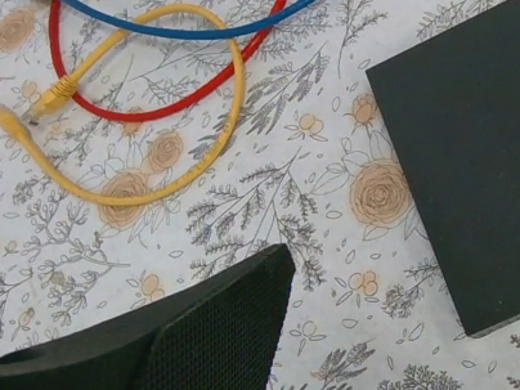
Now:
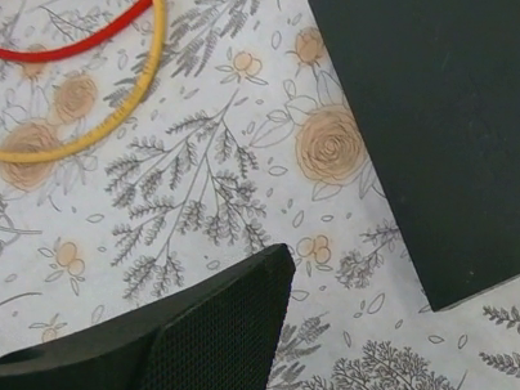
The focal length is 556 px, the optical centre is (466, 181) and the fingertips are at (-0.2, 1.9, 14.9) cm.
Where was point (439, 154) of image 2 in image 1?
[474, 200]
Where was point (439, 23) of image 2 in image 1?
[475, 91]
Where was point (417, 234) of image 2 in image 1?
[453, 268]
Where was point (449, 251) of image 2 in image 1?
[481, 283]
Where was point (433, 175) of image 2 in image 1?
[468, 218]
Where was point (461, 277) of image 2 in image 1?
[491, 306]
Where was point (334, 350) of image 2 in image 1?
[378, 373]
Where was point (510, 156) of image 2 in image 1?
out of view
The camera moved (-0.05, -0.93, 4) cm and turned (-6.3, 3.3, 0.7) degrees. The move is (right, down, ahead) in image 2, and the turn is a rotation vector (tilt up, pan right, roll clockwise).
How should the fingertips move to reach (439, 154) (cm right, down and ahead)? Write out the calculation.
Same point in image 1: (474, 200)
Lens distortion: small
Without the rotation = (474, 200) rotated by (6.3, -3.3, -0.7) degrees = (442, 139)
Shift in y = 139 - 154 = -15 px
Pixels from centre = 139 - 181 = -42 px
Depth = (focal length × move down - pixels from centre × move ahead) / shift = (556 × (-0.93) - (-42) × 4) / (-15) = (-517.08 - (-168)) / (-15) = -349.08 / (-15) = 23.3 cm
Right of the camera = (x - centre x) × depth / focal length = (439 - 466) × 23.3 / 556 = -1.1 cm
Down from the camera = (y - centre y) × depth / focal length = (154 - 181) × 23.3 / 556 = -1.1 cm
From the fingertips = (right, down, depth) - fingertips = (-1.1, -1.1, 23.3) - (-0.2, 1.9, 14.9) = (-0.9, -3.0, 8.4) cm
If I closed now, would that point be between the fingertips? no
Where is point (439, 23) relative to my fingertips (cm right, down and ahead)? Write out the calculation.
Same point in image 1: (475, 91)
Lens distortion: small
Without the rotation = (475, 91) rotated by (6.3, -3.3, -0.7) degrees = (441, 27)
Shift in y = 27 - 23 = 4 px, too small to triangulate
Depth by eye ≈ 24.8 cm
Right of the camera = (x - centre x) × depth / focal length = (439 - 466) × 24.8 / 556 = -1.2 cm
Down from the camera = (y - centre y) × depth / focal length = (23 - 181) × 24.8 / 556 = -7.0 cm
From the fingertips = (right, down, depth) - fingertips = (-1.2, -7.0, 24.8) - (-0.2, 1.9, 14.9) = (-1.0, -8.9, 9.9) cm
If I closed now, would that point be between the fingertips? no
